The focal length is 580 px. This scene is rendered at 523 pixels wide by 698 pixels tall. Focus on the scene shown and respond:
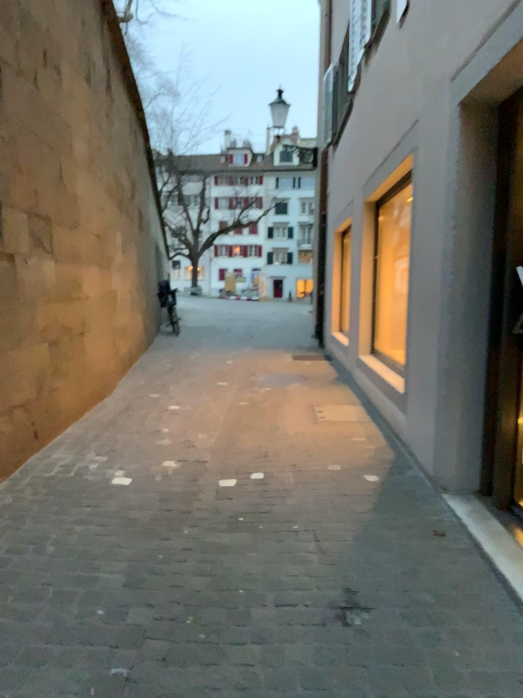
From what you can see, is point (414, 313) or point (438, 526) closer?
point (438, 526)

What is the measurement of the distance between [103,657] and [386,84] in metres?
4.40

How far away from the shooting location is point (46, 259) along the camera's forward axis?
416cm

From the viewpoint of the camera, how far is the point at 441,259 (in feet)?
10.5

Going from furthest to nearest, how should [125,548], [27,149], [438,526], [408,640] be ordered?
[27,149] > [438,526] > [125,548] > [408,640]

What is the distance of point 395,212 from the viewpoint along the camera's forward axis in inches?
162

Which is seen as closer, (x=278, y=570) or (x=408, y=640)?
(x=408, y=640)

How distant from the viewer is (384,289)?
433cm

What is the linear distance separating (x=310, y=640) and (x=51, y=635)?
89 cm

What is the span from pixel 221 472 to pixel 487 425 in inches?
63.5

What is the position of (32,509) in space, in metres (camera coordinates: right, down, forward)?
(-1.17, 0.87, 2.99)

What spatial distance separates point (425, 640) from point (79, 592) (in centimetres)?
130

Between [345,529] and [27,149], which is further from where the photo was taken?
[27,149]

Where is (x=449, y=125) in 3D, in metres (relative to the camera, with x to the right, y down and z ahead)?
(1.00, -1.14, 3.08)

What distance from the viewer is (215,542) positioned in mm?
2699

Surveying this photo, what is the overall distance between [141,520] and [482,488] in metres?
1.78

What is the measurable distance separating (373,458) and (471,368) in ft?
3.38

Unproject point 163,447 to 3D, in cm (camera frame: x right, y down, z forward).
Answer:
(-69, 75, 414)

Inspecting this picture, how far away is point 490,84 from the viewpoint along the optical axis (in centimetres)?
273

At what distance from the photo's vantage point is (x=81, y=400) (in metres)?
4.89

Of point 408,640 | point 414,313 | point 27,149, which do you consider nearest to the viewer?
point 408,640

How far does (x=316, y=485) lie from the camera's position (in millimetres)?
3398

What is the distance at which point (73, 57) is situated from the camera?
16.2 ft
